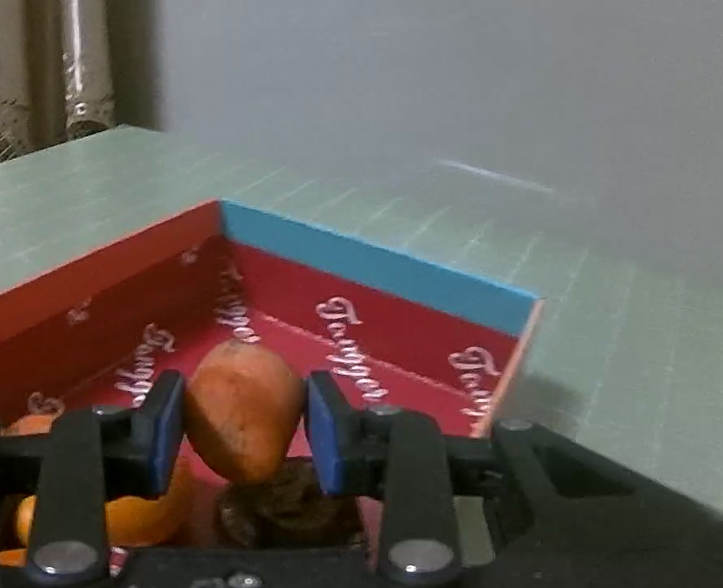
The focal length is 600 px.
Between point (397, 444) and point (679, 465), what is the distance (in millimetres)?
207

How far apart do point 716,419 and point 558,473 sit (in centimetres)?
23.4

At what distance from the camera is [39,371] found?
8.54 inches

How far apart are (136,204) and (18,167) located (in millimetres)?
159

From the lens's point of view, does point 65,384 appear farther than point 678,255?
No

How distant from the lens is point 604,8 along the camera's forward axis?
387 mm

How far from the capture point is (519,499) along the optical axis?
7.7 cm

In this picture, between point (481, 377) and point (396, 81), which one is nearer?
point (481, 377)

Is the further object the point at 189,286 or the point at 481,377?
the point at 189,286

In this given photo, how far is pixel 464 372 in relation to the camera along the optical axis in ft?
0.862

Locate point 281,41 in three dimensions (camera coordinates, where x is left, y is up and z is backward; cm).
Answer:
(7.1, 24.2, -54.3)

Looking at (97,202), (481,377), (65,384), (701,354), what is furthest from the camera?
(97,202)

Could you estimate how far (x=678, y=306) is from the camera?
0.359 meters

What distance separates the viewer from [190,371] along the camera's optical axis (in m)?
0.259

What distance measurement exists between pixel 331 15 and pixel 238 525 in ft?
1.535

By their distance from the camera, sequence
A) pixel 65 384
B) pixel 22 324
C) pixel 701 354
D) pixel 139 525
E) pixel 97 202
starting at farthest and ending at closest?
pixel 97 202 > pixel 701 354 > pixel 65 384 > pixel 22 324 > pixel 139 525

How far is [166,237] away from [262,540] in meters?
0.154

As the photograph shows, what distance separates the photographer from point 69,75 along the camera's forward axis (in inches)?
23.56

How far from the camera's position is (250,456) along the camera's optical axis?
122 mm

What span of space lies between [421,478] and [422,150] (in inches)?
18.16

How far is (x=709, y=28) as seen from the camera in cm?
35.2

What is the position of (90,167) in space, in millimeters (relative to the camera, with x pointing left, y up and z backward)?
(237, 111, -485)

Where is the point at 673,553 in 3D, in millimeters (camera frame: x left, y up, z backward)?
(-37, -30, -59)
